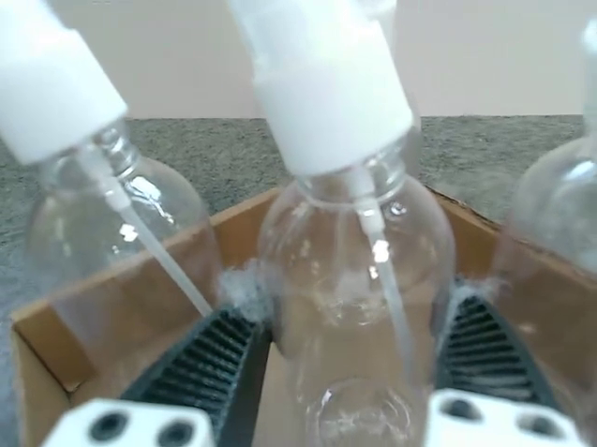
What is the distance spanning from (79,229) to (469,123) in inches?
10.59

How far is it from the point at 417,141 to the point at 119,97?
0.229m

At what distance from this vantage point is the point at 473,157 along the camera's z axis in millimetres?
258

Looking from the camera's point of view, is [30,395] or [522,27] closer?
[30,395]

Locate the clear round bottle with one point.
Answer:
(353, 270)

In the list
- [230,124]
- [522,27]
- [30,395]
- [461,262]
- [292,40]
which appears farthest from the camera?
[230,124]

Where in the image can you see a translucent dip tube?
[384, 280]

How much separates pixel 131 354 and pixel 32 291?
0.138 meters

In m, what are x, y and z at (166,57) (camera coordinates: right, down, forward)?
(-0.098, -0.123, 0.313)

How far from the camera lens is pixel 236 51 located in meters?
0.300

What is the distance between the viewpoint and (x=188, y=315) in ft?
0.347

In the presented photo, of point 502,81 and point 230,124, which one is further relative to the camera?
point 230,124

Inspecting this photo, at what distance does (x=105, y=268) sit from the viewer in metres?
0.089

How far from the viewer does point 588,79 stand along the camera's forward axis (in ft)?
0.883

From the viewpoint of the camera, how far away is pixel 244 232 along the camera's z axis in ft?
0.587

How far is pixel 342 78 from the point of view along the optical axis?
3.04 inches

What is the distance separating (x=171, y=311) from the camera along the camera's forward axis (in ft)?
0.335

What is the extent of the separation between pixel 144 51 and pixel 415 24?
7.59 inches

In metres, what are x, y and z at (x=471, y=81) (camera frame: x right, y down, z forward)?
(0.117, -0.096, 0.287)
